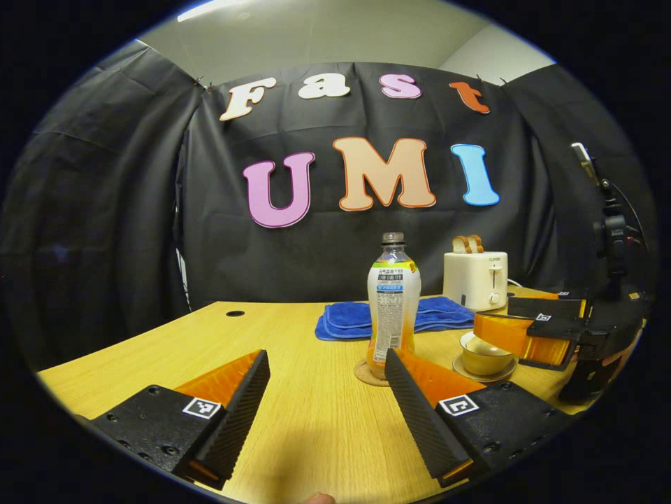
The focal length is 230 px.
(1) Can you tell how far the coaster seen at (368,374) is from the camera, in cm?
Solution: ~24.7 cm
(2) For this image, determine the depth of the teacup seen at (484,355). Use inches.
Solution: ~7.0 in
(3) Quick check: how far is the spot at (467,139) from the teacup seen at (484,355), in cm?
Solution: ~102.3 cm
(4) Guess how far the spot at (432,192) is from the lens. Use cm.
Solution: ~76.2 cm
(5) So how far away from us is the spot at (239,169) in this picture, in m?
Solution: ~0.746 m
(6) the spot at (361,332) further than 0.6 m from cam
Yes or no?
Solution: no
